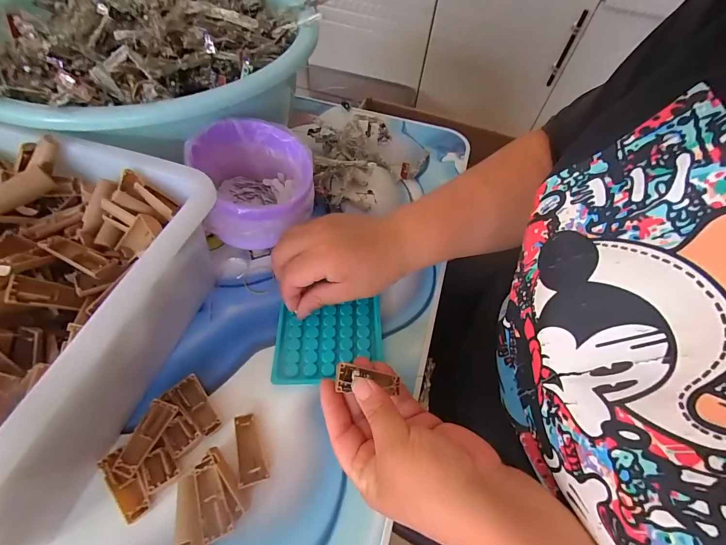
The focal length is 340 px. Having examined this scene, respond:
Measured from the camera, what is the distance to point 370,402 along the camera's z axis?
0.24 metres

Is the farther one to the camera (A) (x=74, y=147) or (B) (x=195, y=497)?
(A) (x=74, y=147)

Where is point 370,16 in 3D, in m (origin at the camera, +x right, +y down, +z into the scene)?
(0.021, -0.759, 1.011)

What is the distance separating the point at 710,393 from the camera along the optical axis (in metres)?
0.15

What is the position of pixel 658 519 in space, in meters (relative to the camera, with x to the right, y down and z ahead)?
(0.123, 0.103, 0.142)

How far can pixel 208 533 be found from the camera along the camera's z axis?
227mm

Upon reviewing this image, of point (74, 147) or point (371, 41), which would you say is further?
point (371, 41)

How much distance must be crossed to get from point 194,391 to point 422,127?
44.9 cm

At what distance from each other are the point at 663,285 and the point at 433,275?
17.9 centimetres

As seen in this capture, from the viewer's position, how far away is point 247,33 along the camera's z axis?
0.37 meters

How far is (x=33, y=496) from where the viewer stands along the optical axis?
21.3 cm

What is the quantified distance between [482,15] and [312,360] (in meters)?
1.12

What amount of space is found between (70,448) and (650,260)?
1.257 ft

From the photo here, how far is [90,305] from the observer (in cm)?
25.0

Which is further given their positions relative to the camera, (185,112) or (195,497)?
(185,112)

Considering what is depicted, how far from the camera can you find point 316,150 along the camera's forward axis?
1.520 feet

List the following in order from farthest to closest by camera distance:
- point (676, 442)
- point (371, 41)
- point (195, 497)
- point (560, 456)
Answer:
point (371, 41)
point (195, 497)
point (560, 456)
point (676, 442)

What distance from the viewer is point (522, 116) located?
1.28m

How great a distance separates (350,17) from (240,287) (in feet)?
3.41

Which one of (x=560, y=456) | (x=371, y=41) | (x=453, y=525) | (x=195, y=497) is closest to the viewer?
(x=453, y=525)

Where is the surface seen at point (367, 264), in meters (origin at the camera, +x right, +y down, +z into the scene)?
(0.003, -0.006, 0.276)

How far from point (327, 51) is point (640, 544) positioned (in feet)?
4.46

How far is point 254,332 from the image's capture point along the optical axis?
316 millimetres
